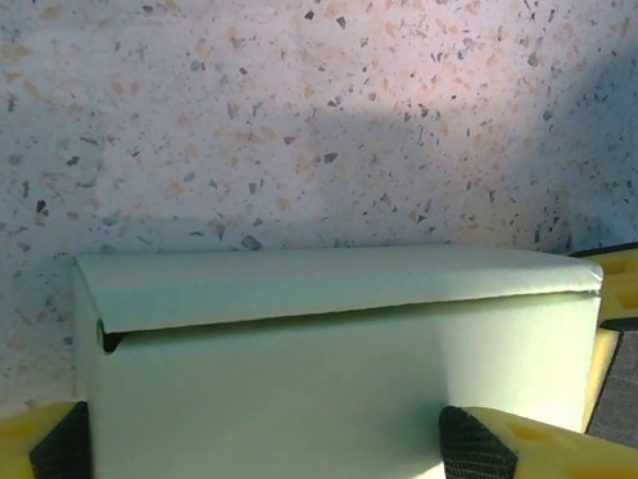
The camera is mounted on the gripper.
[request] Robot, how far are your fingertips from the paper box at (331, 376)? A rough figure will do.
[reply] Roughly 2 centimeters
